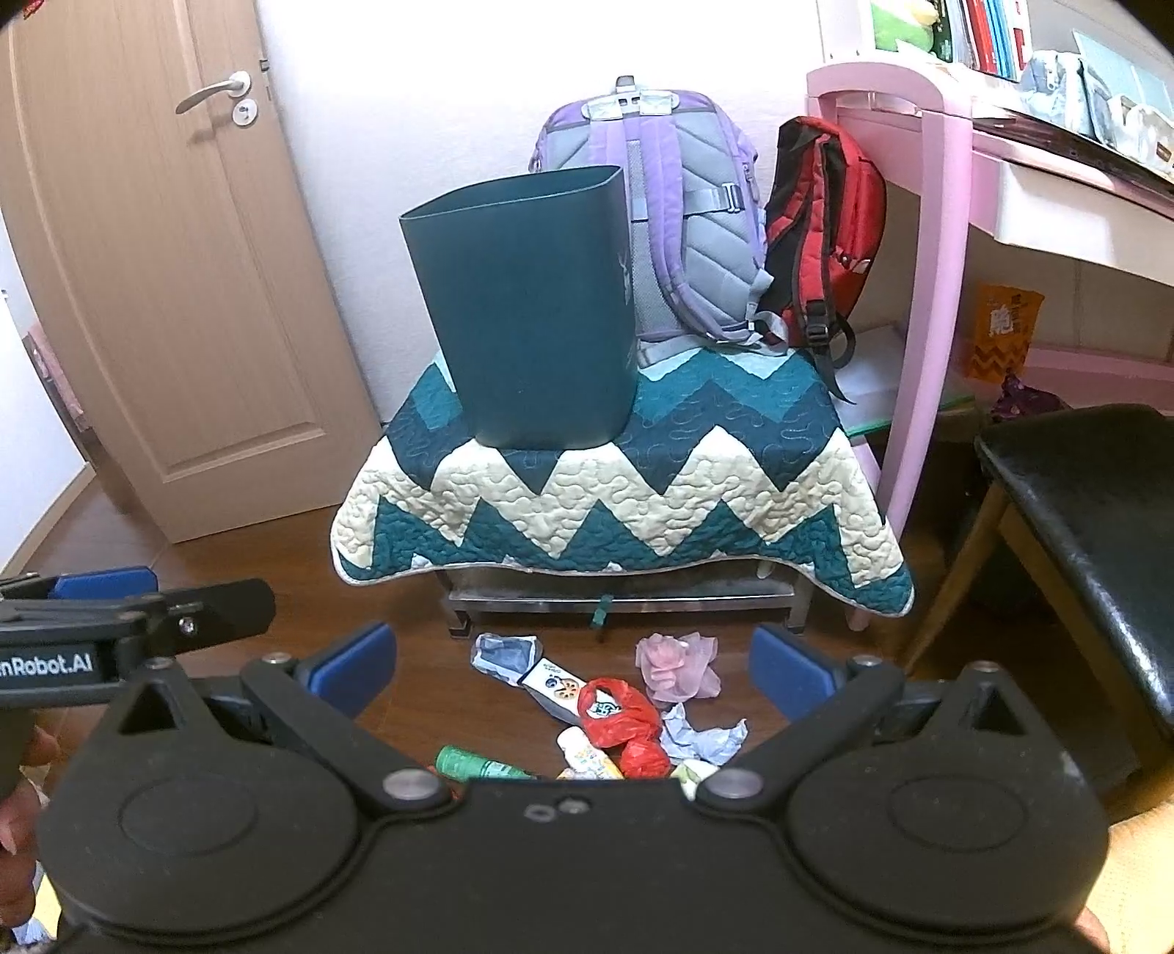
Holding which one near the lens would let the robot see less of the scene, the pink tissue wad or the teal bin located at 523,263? the teal bin
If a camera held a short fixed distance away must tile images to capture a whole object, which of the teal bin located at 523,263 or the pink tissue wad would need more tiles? the teal bin
